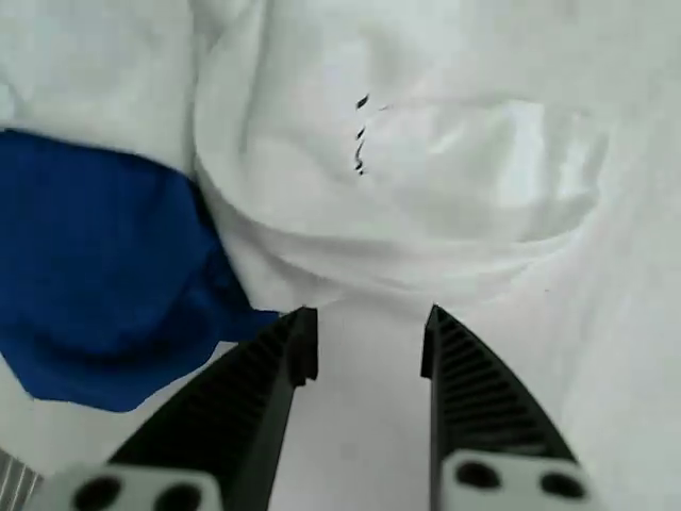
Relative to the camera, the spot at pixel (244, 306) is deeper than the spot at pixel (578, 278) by 28 mm.
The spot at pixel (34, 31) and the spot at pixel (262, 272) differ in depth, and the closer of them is the spot at pixel (262, 272).
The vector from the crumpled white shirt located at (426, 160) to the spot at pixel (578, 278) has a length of 74 mm.
